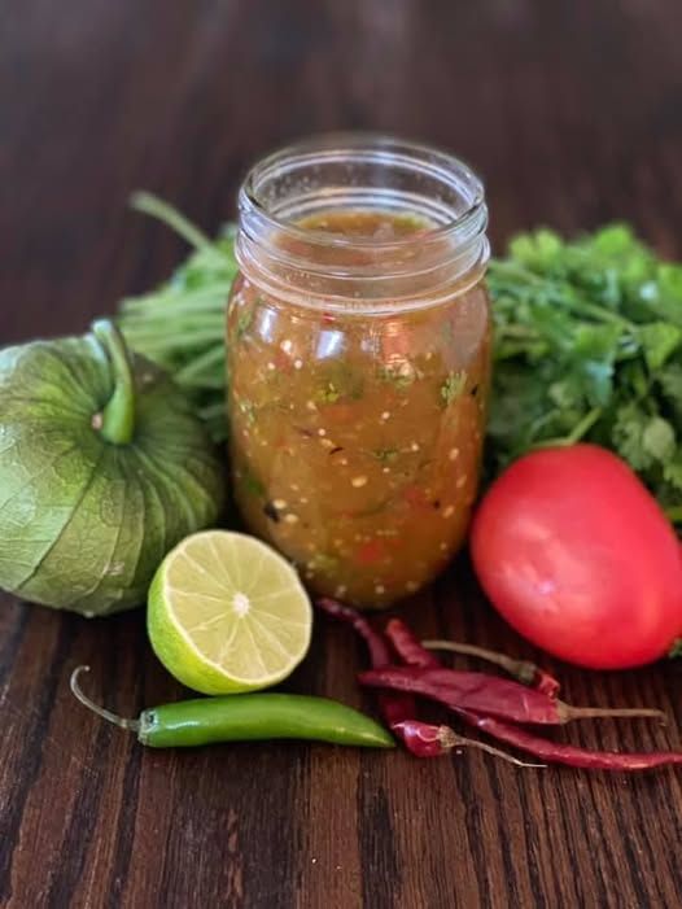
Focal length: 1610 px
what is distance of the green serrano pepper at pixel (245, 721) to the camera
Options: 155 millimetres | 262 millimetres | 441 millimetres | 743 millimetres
441 millimetres
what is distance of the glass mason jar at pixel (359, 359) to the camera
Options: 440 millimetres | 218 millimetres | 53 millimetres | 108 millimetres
440 millimetres
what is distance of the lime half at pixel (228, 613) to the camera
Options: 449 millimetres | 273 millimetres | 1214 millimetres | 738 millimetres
449 millimetres
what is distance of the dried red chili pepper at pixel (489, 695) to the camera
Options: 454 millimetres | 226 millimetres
454 millimetres
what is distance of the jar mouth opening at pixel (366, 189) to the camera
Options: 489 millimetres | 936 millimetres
489 millimetres
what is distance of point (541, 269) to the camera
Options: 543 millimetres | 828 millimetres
543 millimetres
